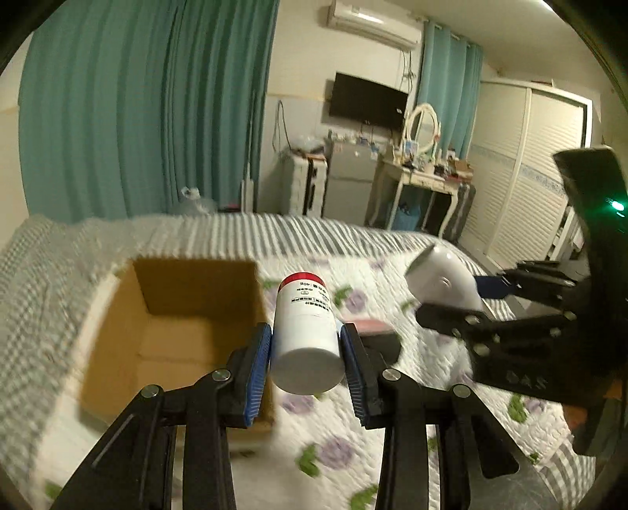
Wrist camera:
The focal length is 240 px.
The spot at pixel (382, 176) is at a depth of 2.1 m.
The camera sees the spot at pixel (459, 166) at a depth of 1.9 m.
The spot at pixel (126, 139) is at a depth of 1.1 m.
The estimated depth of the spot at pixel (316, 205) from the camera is 1.9 m.
